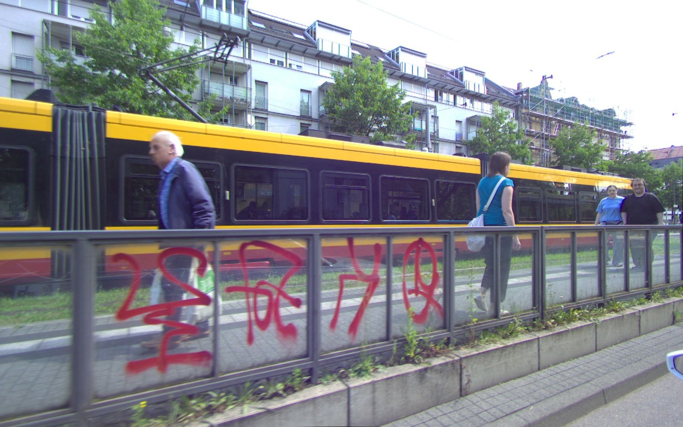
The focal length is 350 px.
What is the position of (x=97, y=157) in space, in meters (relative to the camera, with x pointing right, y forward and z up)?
(-4.60, 6.53, 1.04)

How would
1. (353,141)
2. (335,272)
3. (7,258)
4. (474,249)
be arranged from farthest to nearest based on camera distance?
(353,141)
(335,272)
(7,258)
(474,249)

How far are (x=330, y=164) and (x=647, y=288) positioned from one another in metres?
6.46

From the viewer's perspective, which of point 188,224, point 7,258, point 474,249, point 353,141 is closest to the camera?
point 188,224

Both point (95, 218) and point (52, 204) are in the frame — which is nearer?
point (52, 204)

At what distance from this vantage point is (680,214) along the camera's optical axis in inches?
405

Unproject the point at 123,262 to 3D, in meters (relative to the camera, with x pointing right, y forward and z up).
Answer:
(-4.29, 6.80, -0.86)

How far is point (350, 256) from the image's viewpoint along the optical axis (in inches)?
94.4

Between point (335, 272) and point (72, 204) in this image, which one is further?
point (335, 272)

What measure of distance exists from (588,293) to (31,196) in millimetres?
8679

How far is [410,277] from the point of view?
784 centimetres

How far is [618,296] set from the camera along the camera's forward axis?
4.50 metres

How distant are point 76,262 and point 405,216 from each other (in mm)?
7616

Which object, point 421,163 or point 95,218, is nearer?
point 95,218

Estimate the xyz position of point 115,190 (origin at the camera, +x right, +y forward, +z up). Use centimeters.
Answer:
(-436, 669, 46)

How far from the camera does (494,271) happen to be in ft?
10.3

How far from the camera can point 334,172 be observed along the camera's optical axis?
8.84 m

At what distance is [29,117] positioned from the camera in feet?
19.6

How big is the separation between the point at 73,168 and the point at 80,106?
4.86ft

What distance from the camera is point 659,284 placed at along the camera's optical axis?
15.5 ft

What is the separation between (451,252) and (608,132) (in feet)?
223

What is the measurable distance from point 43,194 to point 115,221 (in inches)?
46.8

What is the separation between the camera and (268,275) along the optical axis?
25.7ft
